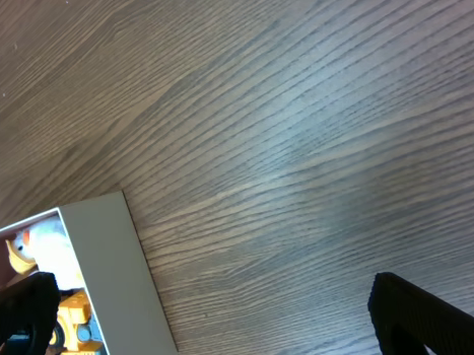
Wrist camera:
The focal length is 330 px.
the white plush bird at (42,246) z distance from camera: 33.3 centimeters
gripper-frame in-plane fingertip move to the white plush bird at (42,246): 17.1 centimeters left and 13.7 centimeters down
